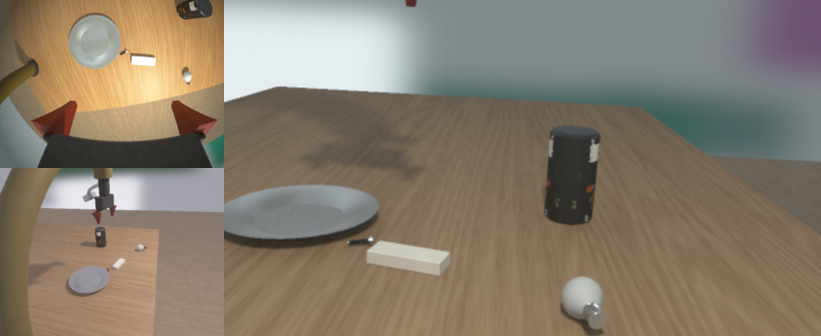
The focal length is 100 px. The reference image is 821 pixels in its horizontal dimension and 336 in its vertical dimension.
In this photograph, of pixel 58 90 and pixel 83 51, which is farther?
pixel 58 90

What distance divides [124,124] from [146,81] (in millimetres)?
1724

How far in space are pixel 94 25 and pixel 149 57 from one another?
214 mm

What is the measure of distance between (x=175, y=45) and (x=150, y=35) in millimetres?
100

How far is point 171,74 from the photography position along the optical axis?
33.6 cm

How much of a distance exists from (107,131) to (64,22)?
85.81 inches

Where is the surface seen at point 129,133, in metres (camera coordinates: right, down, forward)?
(0.368, 1.126, 2.012)

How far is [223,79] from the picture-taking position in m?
0.288

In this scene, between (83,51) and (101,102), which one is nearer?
(83,51)

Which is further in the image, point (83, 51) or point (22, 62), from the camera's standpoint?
point (22, 62)

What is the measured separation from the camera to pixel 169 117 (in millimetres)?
1665

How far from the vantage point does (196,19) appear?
0.211m

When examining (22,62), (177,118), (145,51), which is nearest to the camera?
(177,118)

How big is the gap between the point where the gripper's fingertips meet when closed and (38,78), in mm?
533

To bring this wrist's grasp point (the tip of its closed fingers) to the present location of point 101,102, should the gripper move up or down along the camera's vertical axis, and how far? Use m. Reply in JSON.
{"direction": "down", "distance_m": 0.064}

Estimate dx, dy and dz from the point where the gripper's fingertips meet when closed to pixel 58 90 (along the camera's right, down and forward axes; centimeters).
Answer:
(-28.4, 1.2, 35.1)

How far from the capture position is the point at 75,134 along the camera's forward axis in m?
2.342

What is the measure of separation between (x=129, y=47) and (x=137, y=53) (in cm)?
3.2

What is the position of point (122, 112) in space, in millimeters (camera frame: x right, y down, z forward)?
(172, 503, 1704)

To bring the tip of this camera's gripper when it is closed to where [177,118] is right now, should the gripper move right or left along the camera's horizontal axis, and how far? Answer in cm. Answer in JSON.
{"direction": "right", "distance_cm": 4.9}

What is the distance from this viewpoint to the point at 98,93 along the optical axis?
0.418 meters

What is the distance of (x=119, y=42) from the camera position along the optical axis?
29.6 centimetres

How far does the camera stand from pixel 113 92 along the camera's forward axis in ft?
1.337

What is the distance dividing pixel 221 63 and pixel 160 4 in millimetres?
408

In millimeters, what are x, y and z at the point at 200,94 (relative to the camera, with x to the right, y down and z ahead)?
(1679, 206, 1324)

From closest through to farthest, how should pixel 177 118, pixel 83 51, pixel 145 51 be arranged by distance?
pixel 177 118
pixel 145 51
pixel 83 51

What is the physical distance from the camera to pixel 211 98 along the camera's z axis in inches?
52.14
